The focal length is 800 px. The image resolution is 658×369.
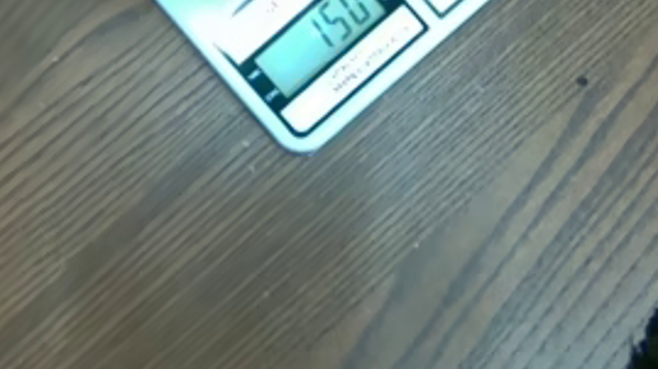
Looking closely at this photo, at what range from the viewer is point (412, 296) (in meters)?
0.332

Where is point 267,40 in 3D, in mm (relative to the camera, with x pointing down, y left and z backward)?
(-57, 24, -309)

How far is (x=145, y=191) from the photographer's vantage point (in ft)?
1.074

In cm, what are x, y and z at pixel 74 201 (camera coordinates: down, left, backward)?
(0.7, 10.6, -32.6)

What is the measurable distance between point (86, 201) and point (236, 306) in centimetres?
7.5

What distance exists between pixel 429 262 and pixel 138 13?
0.158 metres

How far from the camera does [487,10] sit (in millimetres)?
330

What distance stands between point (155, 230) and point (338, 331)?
8.5 centimetres

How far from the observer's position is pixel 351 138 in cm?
32.9

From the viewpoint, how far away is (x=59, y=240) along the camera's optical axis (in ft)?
1.071

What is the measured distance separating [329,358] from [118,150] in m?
0.121

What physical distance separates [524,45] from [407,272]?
10.5cm

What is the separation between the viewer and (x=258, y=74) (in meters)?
0.310

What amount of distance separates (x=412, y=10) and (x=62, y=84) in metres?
0.148

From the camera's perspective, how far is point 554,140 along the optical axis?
0.332 metres

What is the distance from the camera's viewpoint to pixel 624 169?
13.14 inches

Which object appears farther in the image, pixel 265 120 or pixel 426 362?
pixel 426 362

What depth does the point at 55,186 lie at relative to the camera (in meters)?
0.326

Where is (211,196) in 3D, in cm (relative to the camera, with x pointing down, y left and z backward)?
(0.5, 4.9, -32.8)
